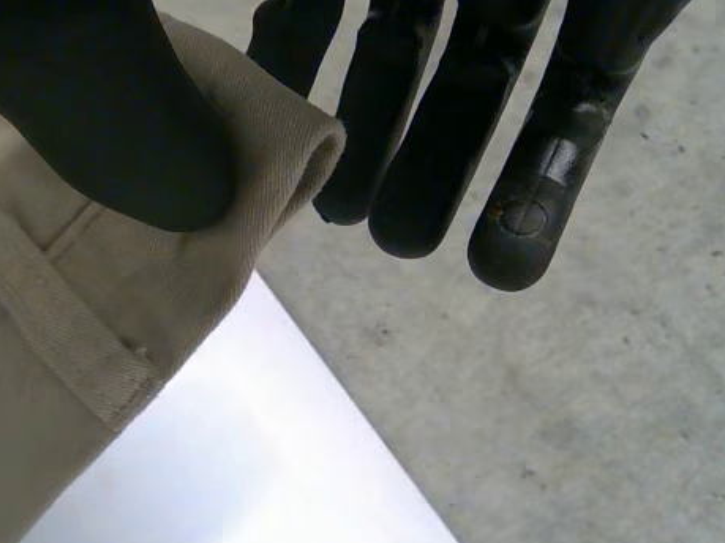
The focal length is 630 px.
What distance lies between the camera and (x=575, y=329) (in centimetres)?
61.2

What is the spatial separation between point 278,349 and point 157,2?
45.3 cm

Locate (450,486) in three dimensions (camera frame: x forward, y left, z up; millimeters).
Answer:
(666, -93, -228)

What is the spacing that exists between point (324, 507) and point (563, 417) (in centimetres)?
25.5

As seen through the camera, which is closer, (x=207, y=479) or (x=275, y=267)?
(x=207, y=479)

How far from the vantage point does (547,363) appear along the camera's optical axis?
62.3 centimetres

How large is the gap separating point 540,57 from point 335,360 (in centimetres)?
37.5

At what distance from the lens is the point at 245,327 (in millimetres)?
612

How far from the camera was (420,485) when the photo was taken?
2.220ft

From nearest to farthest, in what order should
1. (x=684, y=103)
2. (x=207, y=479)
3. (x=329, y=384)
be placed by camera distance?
1. (x=207, y=479)
2. (x=684, y=103)
3. (x=329, y=384)

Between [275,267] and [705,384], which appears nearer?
[705,384]

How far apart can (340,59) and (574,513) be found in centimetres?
52.4

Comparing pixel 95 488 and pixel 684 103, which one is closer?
pixel 95 488

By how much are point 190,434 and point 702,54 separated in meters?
0.533

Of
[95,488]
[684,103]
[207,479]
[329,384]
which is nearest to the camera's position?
[95,488]

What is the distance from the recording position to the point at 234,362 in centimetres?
55.5

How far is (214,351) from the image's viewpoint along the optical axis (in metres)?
0.540

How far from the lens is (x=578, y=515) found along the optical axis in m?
0.625

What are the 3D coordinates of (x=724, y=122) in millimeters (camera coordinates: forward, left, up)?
(558, -312, 129)

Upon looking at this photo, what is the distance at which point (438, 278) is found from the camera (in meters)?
0.652

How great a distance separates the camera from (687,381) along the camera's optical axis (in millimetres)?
584

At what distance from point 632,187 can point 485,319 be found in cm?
18.4

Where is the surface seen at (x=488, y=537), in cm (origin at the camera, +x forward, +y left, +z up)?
(65.7, -13.1, -27.8)
